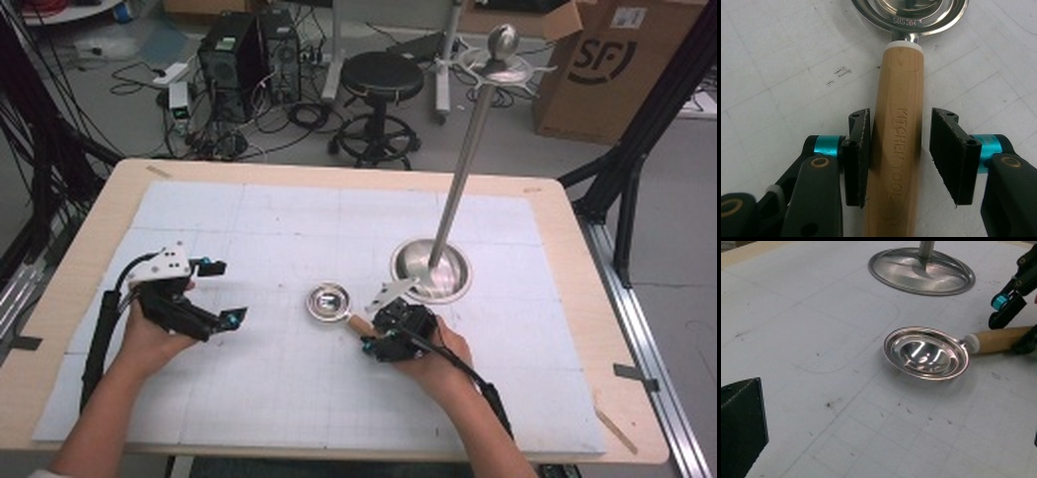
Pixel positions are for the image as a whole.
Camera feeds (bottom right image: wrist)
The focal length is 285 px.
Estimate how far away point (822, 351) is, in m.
0.25
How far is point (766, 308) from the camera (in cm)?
29.4
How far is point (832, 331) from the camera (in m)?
0.27
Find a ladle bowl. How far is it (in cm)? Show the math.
Position in the image: (926, 351)
Edge pixels: (886, 354), (966, 354)
Span in pixels = 966 - 886 = 80 px
Actual span ≈ 7.1 cm
Depth = focal length · actual span / span in pixels = 285 · 7.1 / 80 = 25.3 cm
